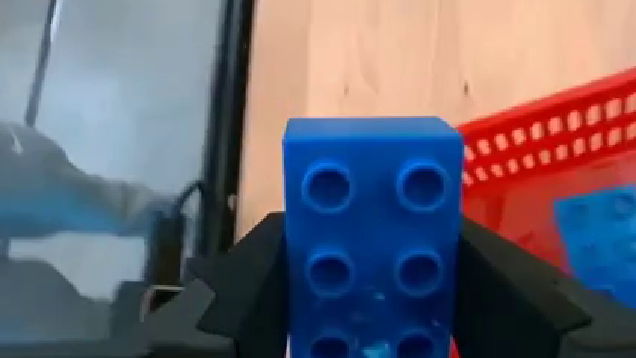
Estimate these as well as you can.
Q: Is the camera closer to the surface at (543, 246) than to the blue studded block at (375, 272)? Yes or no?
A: no
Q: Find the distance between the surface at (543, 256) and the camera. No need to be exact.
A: 22 cm
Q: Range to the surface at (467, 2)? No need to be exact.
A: 27 cm
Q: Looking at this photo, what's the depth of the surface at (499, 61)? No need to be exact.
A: 25 cm
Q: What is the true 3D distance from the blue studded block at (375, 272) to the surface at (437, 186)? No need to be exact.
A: 2 cm
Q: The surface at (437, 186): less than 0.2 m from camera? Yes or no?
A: yes
